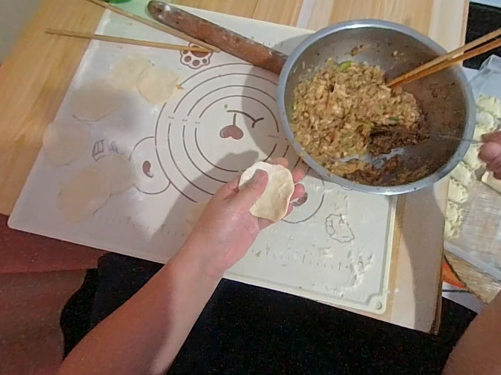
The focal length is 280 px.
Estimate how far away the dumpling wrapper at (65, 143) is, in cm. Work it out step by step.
Edge pixels: (42, 143), (88, 143)
Real span ≈ 6.6 cm
Apparent span = 88 − 42 = 46 px
Distance from the camera = focal length × real span / apparent span = 280 × 6.6 / 46 = 40.2 cm
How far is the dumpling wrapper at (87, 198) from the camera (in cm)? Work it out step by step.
Edge pixels: (60, 210), (107, 178)
Real span ≈ 7.7 cm
Apparent span = √((107 − 60)² + (210 − 178)²) = 57 px
Distance from the camera = focal length × real span / apparent span = 280 × 7.7 / 57 = 37.8 cm
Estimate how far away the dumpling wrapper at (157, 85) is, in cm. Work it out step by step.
Edge pixels: (136, 86), (179, 86)
Real span ≈ 6.4 cm
Apparent span = 179 − 136 = 43 px
Distance from the camera = focal length × real span / apparent span = 280 × 6.4 / 43 = 41.7 cm
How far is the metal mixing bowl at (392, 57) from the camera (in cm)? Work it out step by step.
Edge pixels: (276, 104), (475, 104)
Real span ≈ 26.1 cm
Apparent span = 475 − 276 = 199 px
Distance from the camera = focal length × real span / apparent span = 280 × 26.1 / 199 = 36.7 cm
